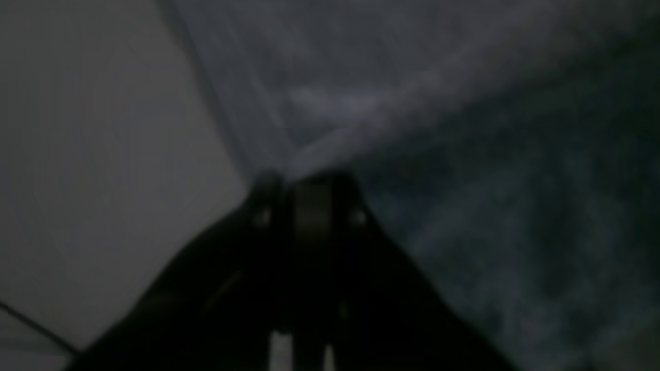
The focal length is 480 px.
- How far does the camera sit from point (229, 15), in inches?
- 8.5 inches
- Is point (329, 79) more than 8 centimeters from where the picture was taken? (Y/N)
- Y
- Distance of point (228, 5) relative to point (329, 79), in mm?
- 64 millimeters
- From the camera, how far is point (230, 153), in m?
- 0.202 meters
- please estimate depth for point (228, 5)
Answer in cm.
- 21.7 centimeters
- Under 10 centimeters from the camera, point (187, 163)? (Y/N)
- N
